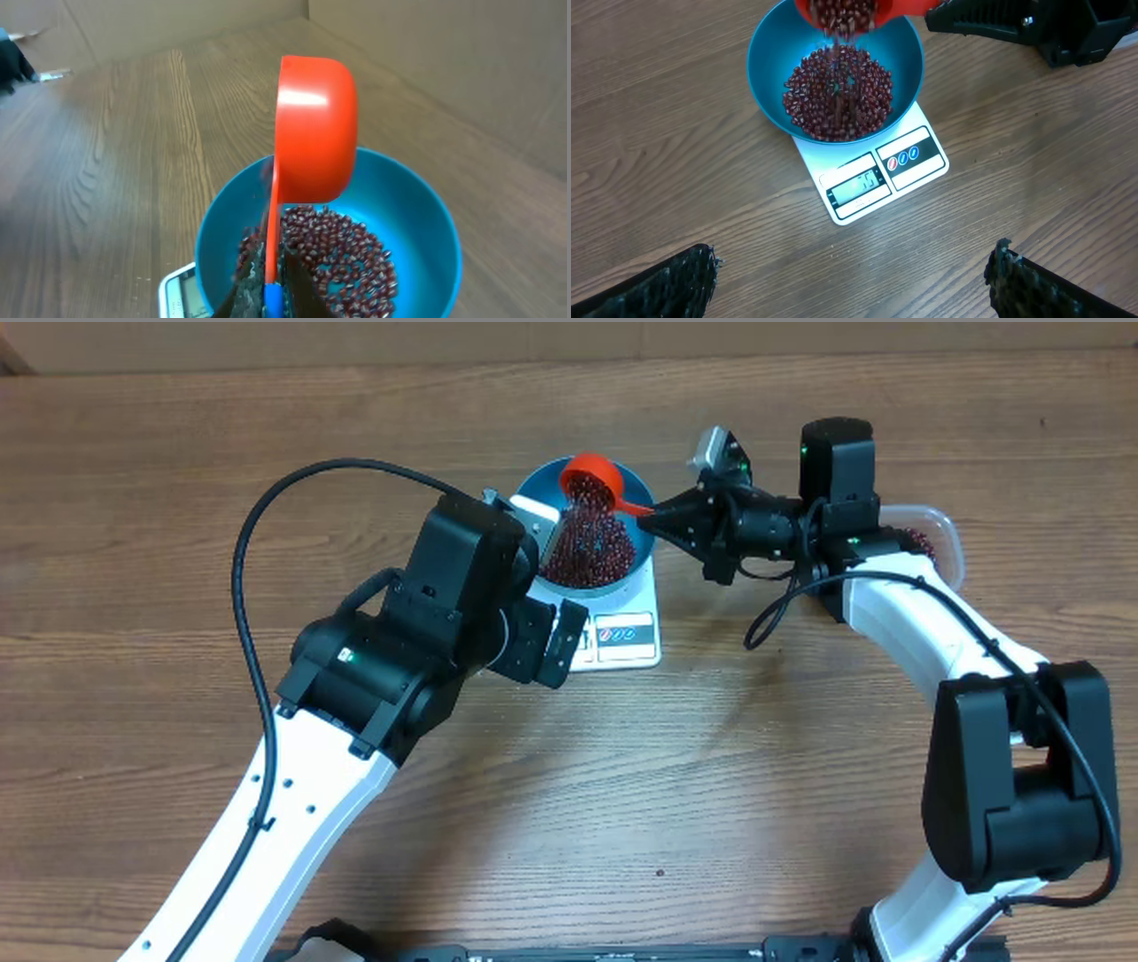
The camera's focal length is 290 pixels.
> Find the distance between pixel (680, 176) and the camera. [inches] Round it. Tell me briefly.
From the lens, pixel (680, 176) is about 14 inches away.
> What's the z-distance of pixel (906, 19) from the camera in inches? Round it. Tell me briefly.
The distance from the camera to pixel (906, 19) is 11 inches.
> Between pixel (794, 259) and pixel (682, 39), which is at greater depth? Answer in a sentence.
In terms of distance to the camera, between pixel (794, 259) and pixel (682, 39) the larger belongs to pixel (682, 39).
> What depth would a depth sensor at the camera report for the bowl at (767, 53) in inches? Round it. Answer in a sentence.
Measured from the camera, the bowl at (767, 53) is 12 inches away.
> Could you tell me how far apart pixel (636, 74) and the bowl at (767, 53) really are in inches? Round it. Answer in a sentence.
The distance of pixel (636, 74) from the bowl at (767, 53) is about 8 inches.
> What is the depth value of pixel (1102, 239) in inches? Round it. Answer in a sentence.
Relative to the camera, pixel (1102, 239) sits at a depth of 13 inches.
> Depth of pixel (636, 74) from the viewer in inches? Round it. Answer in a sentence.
Seen from the camera, pixel (636, 74) lies at a depth of 15 inches.
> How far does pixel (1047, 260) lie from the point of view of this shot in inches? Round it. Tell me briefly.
The distance between the lens and pixel (1047, 260) is 13 inches.
